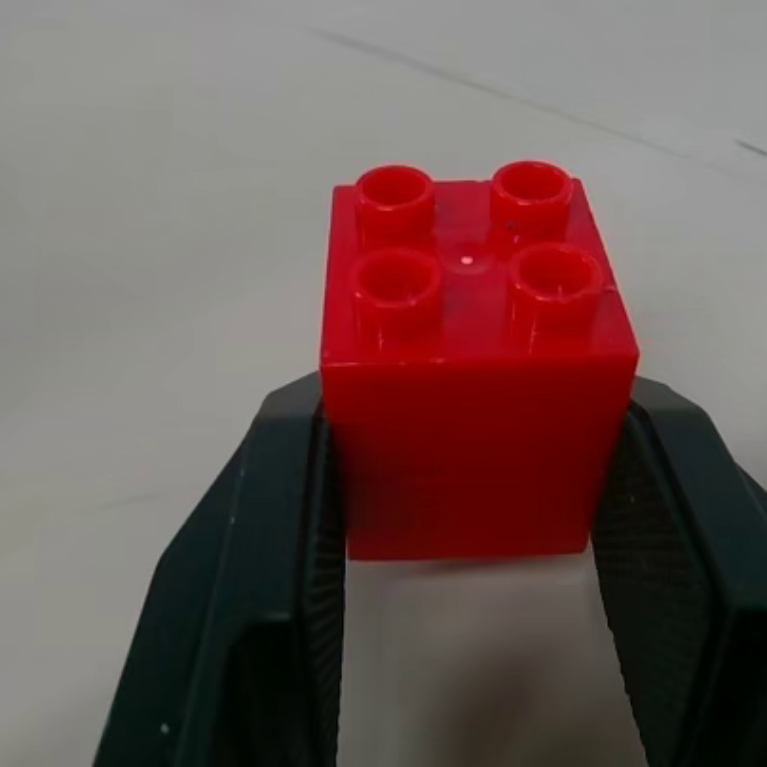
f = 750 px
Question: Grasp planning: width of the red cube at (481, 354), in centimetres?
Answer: I'd put it at 3.0 centimetres.

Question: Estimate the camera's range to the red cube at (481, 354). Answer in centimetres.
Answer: Somewhere near 7.1 centimetres.

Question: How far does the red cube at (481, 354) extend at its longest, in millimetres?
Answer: It measures roughly 45 millimetres.

